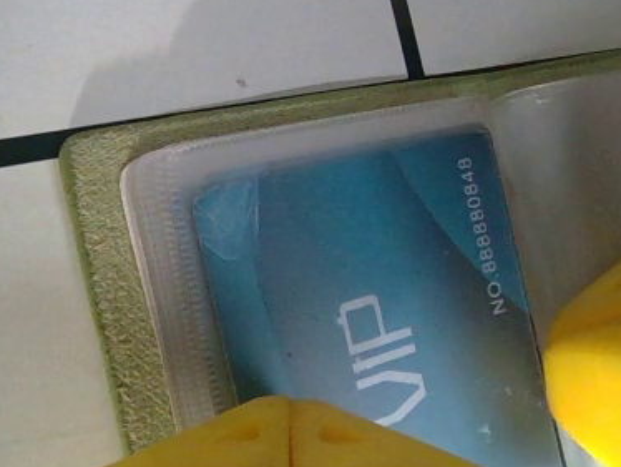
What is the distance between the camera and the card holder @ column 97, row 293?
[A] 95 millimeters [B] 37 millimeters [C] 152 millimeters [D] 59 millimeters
[A] 95 millimeters
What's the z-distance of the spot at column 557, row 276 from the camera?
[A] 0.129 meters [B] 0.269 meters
[A] 0.129 meters
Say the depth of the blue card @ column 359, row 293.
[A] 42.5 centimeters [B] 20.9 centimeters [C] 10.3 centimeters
[C] 10.3 centimeters
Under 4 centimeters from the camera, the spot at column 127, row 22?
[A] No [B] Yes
[A] No
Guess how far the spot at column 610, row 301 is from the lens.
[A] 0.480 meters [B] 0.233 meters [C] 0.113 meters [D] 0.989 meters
[C] 0.113 meters
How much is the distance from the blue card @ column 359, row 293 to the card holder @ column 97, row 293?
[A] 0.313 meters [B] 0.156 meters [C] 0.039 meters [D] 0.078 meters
[C] 0.039 meters
